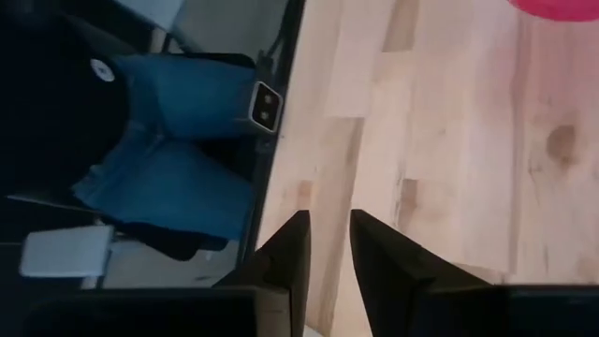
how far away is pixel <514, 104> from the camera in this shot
24.7 cm.
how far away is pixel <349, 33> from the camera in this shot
33.2 cm.
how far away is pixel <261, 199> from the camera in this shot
33.1 cm.
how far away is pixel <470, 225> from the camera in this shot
24.1 cm.
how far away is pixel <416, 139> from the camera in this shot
27.5 cm.
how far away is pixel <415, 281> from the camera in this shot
5.9 cm.
